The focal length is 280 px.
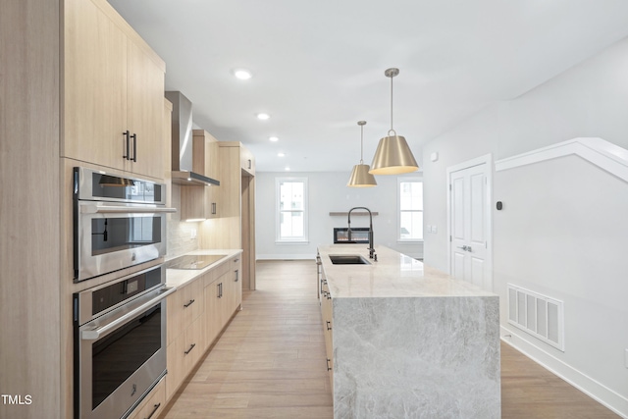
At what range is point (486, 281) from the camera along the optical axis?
3.34 meters

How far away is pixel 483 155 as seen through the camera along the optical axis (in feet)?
11.2

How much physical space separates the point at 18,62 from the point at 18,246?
715 millimetres

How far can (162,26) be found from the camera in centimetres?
186

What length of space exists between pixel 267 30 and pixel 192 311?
86.4 inches

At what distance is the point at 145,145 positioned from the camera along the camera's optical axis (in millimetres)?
1614

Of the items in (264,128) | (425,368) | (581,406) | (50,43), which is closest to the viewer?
(50,43)

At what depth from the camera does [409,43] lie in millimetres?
2049

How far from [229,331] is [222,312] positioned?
1.15 feet

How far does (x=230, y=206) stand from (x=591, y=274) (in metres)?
3.80

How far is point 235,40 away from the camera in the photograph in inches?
78.9

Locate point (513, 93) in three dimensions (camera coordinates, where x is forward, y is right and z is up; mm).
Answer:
(2922, 2088, 1211)

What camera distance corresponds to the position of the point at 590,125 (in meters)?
2.29

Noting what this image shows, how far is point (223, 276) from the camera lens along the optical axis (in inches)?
123

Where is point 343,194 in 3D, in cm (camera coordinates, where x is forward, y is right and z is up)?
(831, 89, 44)

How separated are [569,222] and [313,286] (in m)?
3.93

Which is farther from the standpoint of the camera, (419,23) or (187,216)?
(187,216)

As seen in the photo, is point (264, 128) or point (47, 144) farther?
point (264, 128)

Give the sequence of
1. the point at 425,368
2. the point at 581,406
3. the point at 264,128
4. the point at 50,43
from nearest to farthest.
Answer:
the point at 50,43 → the point at 425,368 → the point at 581,406 → the point at 264,128

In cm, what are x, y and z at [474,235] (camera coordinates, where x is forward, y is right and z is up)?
(361, 207, -33)

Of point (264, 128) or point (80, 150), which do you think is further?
point (264, 128)

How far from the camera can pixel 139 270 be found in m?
1.57

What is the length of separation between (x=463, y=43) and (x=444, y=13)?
0.44 m
